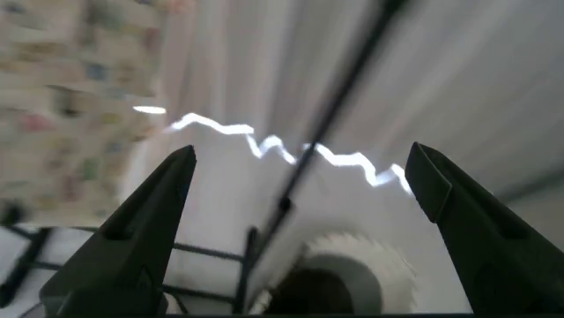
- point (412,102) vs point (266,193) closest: Point (412,102)
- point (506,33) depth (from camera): 794 millimetres
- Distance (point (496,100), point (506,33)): 278 millimetres
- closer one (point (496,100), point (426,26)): Point (426,26)
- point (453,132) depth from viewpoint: 1153 millimetres
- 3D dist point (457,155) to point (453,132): 179 millimetres
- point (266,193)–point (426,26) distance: 852 millimetres
